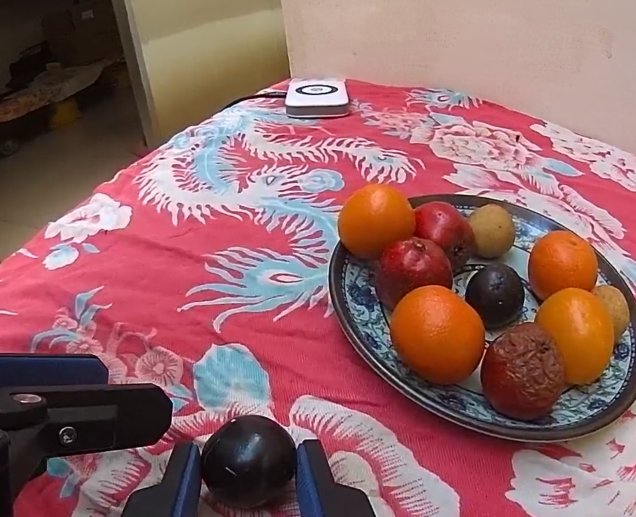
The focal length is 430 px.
Measured from the camera, the dark plum located at (248,462) is 0.105 meters away.
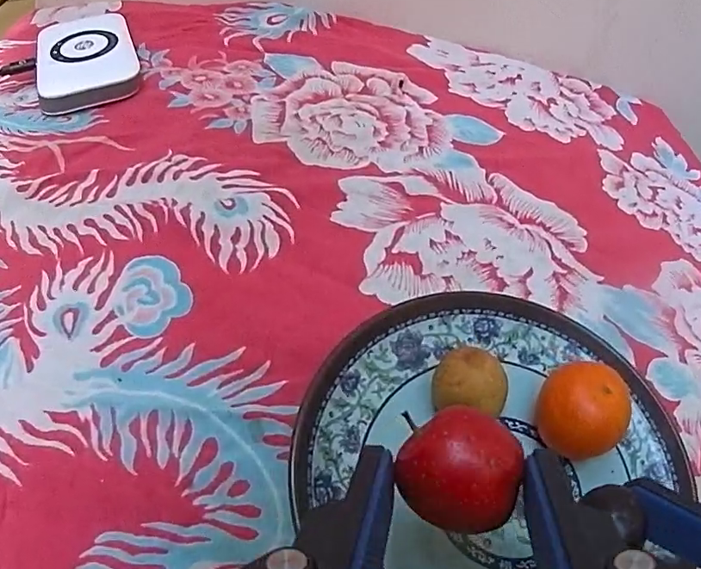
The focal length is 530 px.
Measured from the camera, the tablecloth located at (88,274) is 0.188 meters away.
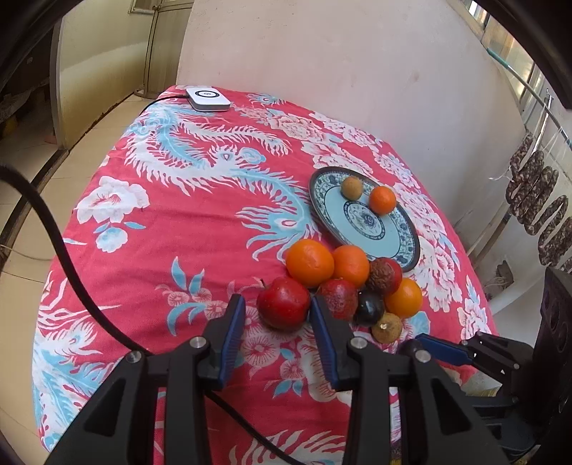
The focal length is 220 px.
Measured from the camera, the small tan fruit located at (352,187) is 0.223 meters away.
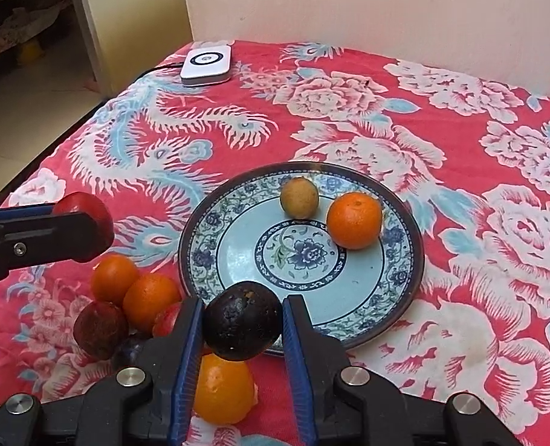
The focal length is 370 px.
Measured from the camera, the dark purple round fruit located at (243,321) is 0.112 meters away.
